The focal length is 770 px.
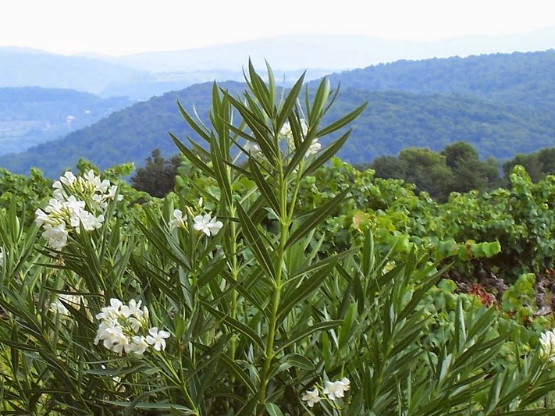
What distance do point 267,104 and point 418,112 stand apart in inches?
1941

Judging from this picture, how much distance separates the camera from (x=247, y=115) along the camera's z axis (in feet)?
3.22

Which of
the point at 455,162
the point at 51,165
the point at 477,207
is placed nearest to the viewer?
the point at 477,207

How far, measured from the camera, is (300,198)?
4.15m

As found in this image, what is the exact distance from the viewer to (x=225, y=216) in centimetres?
111

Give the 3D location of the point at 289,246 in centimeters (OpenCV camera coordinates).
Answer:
(2, 5, 107)

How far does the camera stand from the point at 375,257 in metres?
1.32

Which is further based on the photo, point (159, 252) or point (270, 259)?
point (159, 252)

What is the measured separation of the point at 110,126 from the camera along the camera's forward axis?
5677 centimetres

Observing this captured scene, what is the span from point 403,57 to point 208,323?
75.4 m

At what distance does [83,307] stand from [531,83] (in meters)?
67.4

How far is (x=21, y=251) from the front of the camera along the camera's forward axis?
1.33 meters

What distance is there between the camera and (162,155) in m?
27.0

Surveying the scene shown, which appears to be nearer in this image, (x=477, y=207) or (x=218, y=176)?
(x=218, y=176)

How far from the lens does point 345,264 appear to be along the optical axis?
1.34 m

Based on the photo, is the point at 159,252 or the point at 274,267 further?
the point at 159,252

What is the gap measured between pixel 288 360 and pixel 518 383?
389mm

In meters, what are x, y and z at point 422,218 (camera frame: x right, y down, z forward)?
(1.02, 0.08, 5.57)

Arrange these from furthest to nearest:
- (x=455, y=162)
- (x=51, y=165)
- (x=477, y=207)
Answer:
(x=51, y=165) > (x=455, y=162) > (x=477, y=207)

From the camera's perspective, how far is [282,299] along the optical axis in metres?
1.05

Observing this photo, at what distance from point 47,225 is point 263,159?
1.08ft

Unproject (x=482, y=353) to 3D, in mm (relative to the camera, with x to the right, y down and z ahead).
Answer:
(325, 233, 1268)

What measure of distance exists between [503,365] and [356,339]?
0.93 metres
